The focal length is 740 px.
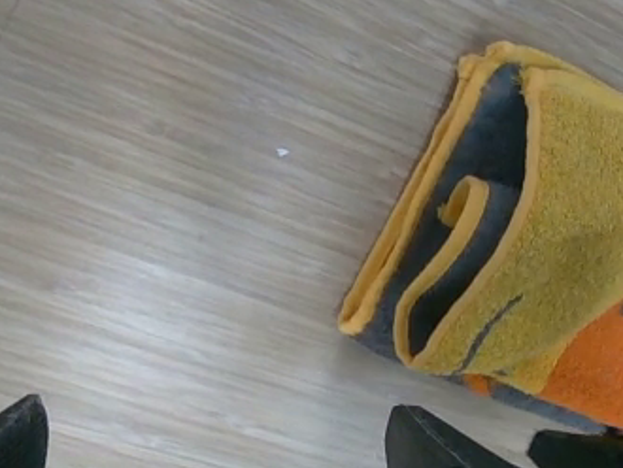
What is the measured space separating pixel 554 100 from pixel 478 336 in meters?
0.09

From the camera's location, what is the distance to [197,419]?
0.30 meters

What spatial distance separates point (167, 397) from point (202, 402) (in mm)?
15

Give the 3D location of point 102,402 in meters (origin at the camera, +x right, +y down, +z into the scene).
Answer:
(-0.084, 0.068, 0.287)

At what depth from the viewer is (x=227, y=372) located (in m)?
0.30

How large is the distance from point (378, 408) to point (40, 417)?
206 mm

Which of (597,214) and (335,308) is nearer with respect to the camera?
(597,214)

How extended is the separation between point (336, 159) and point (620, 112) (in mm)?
105

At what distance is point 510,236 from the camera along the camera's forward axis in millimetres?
258

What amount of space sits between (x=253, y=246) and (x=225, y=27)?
80 millimetres

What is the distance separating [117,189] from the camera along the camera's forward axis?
269mm

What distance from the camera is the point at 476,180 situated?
0.909 ft

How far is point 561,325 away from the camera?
28.6cm

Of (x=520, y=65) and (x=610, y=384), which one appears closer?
(x=520, y=65)

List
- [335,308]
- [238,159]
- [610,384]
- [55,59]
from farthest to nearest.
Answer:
1. [610,384]
2. [335,308]
3. [238,159]
4. [55,59]

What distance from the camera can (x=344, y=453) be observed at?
320 millimetres

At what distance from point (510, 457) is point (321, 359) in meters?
0.11

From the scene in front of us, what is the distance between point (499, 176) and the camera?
294 mm

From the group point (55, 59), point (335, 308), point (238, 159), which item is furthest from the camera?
point (335, 308)

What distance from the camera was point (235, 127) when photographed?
0.901ft

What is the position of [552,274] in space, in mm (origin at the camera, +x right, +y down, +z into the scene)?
(85, 15, 272)

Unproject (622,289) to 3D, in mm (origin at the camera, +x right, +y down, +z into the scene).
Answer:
(116, 22, 288)

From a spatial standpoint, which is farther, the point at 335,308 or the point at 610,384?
the point at 610,384
